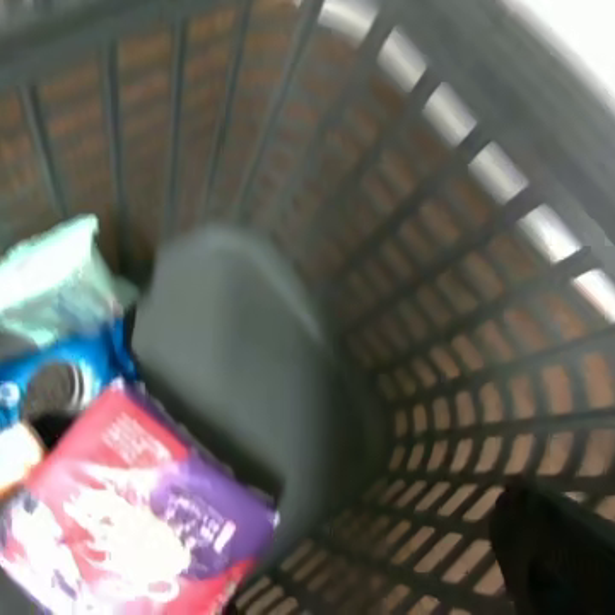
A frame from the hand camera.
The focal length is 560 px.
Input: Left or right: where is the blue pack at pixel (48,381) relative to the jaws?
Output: Left.
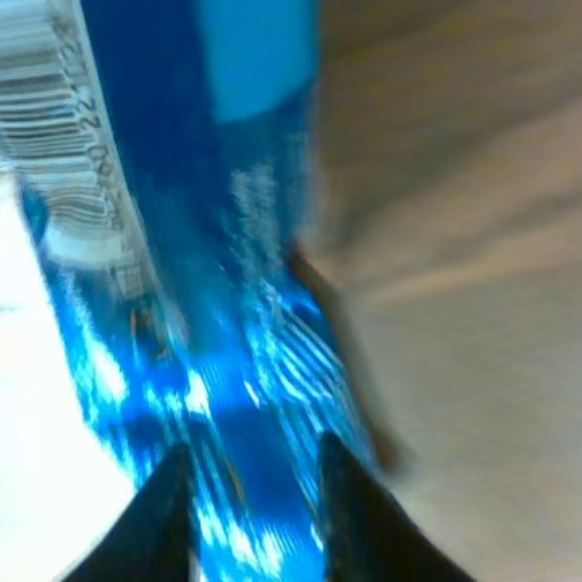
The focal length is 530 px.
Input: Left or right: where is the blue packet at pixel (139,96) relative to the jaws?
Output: Left.
